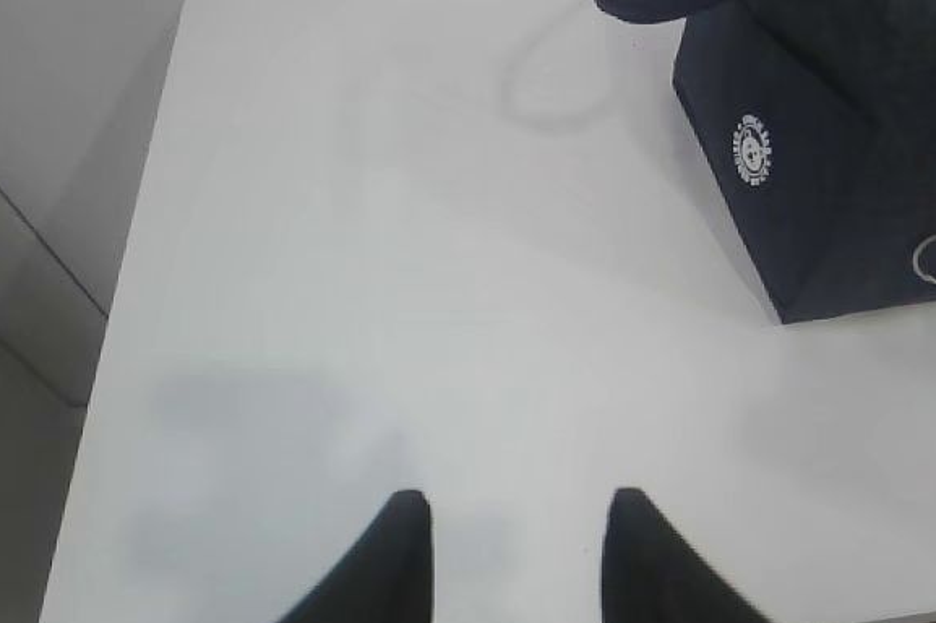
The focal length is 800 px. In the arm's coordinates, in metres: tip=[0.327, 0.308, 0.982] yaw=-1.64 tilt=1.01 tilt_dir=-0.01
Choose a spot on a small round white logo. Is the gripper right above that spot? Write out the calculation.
Small round white logo: at (759, 150)
Where the gripper would land: below the image
Gap right in the image ≈ 0.099 m
Gap up in the image ≈ 0.242 m
Image right, in the arm's axes = (cos(yaw), sin(yaw)) = (cos(-1.64), sin(-1.64)) = (-0.069, -0.998)
Image up, in the arm's axes = (-sin(yaw), cos(yaw)) = (0.998, -0.069)
Move = gap right × image right + gap up × image up = 0.099 × (-0.069, -0.998) + 0.242 × (0.998, -0.069) = (0.235, -0.116) m
New position = tip + move = (0.327, 0.308) + (0.235, -0.116) = (0.562, 0.192) m
Distance to move = √(0.235² + (-0.116)²) = 0.262 m
Lined up (within 0.02 m)? 0.262 ≥ 0.02, so no
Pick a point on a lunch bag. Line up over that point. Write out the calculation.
Lunch bag: at (858, 133)
Where the gripper would land: below the image
Gap right in the image ≈ 0.121 m
Gap up in the image ≈ 0.199 m
Image right, in the arm's axes = (cos(yaw), sin(yaw)) = (cos(-1.64), sin(-1.64)) = (-0.069, -0.998)
Image up, in the arm's axes = (-sin(yaw), cos(yaw)) = (0.998, -0.069)
Move = gap right × image right + gap up × image up = 0.121 × (-0.069, -0.998) + 0.199 × (0.998, -0.069) = (0.190, -0.134) m
New position = tip + move = (0.327, 0.308) + (0.190, -0.134) = (0.517, 0.174) m
Distance to move = √(0.190² + (-0.134)²) = 0.232 m
Lined up to begin with (within 0.02 m)? 0.232 ≥ 0.02, so no
